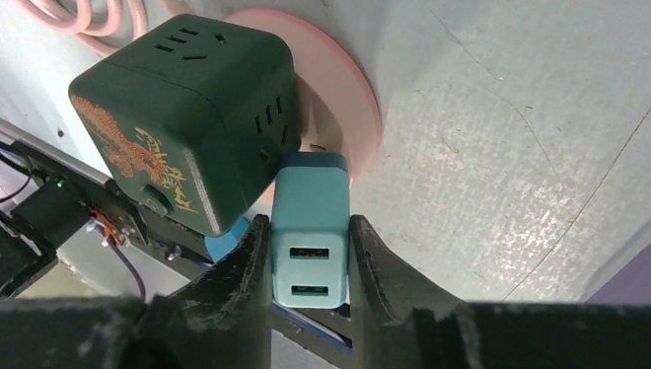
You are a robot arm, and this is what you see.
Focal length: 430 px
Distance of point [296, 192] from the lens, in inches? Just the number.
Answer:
5.7
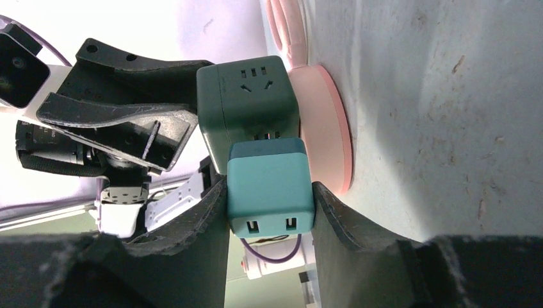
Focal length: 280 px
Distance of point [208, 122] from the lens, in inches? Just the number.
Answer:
6.1
